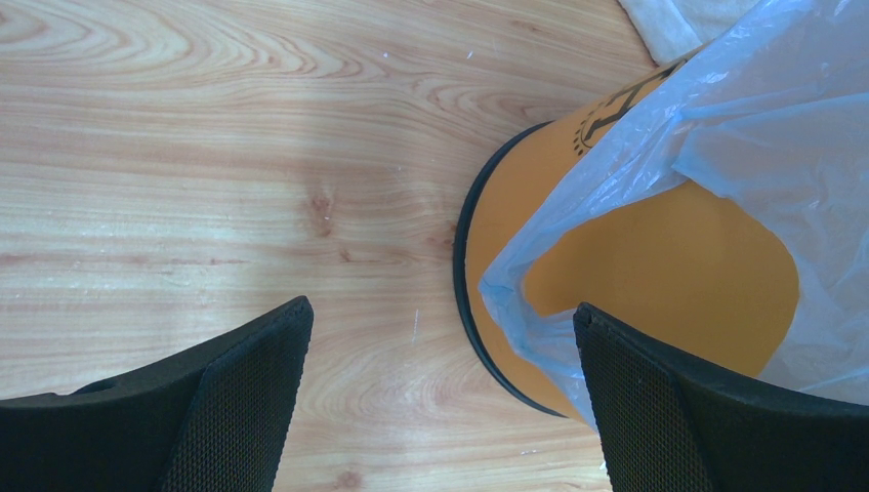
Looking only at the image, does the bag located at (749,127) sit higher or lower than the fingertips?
Higher
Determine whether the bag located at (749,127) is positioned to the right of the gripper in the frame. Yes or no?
Yes
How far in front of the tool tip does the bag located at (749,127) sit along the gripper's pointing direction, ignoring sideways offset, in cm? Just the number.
3.5
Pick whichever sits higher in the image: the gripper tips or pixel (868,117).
Pixel (868,117)
